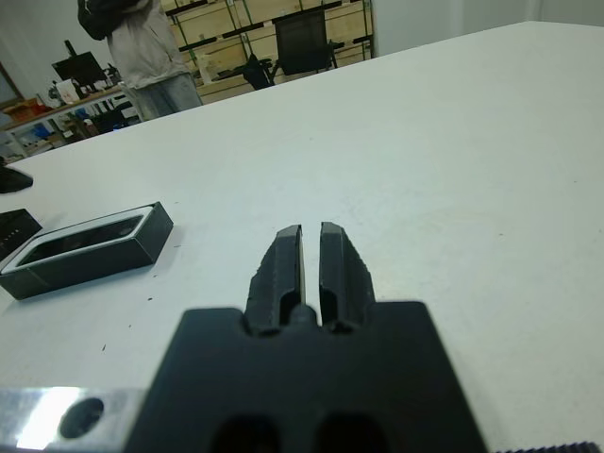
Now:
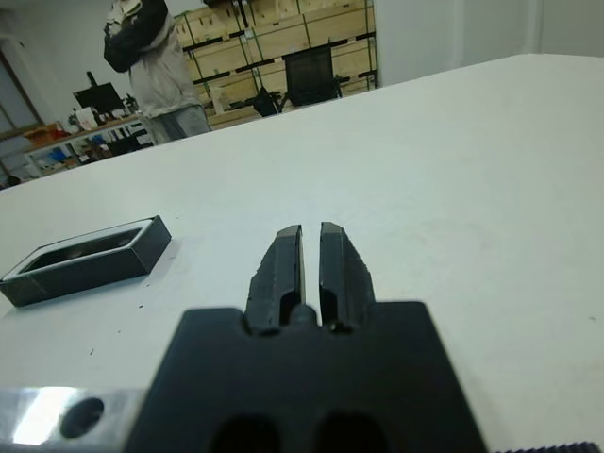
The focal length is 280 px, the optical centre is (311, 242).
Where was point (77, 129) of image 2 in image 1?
[59, 103]
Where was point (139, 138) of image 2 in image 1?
[124, 111]
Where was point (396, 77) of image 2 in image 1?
[394, 45]
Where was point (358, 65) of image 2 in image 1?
[353, 29]
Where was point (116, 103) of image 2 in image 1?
[97, 74]
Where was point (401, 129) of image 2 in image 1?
[404, 104]
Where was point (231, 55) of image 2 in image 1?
[217, 18]
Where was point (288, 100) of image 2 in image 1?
[279, 68]
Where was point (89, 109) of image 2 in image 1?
[69, 82]
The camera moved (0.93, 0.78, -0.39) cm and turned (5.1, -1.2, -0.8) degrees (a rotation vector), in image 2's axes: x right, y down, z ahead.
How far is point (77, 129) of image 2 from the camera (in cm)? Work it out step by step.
Same point in image 1: (59, 103)
Lens distortion: too large to triangulate
Depth: about 275.4 cm
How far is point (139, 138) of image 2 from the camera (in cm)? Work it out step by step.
Same point in image 1: (124, 111)
Lens distortion: small
Without the rotation = (124, 111) rotated by (-5.1, 1.2, 0.8) degrees = (141, 139)
Parallax in x = 141 - 139 = 2 px, too small to triangulate
Depth: about 324.3 cm
